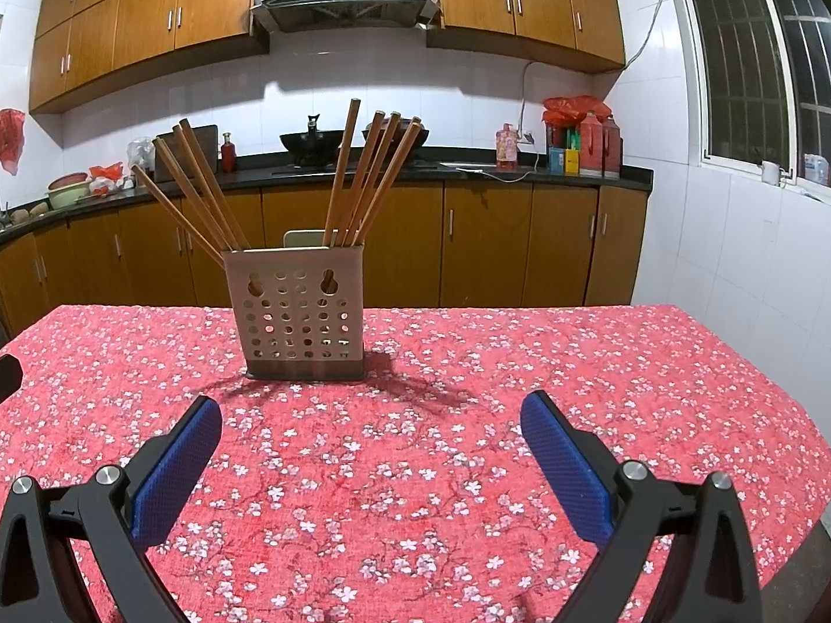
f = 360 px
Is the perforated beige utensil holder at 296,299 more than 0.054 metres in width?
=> yes
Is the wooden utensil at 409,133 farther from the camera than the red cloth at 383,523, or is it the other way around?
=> the wooden utensil
